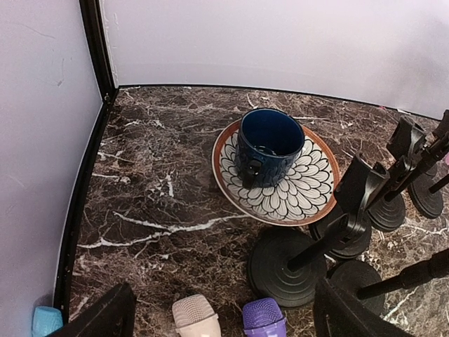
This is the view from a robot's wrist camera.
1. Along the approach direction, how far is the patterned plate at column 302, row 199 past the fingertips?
24.0cm
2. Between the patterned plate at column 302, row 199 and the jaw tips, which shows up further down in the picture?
the jaw tips
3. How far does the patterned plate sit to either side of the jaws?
right by 12.3cm
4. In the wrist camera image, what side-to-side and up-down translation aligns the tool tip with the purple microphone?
right by 4.5cm; down by 14.7cm
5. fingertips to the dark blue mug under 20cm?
no
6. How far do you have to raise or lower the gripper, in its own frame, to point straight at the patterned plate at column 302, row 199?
down by 9.7cm
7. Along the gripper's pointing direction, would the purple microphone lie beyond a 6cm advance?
yes
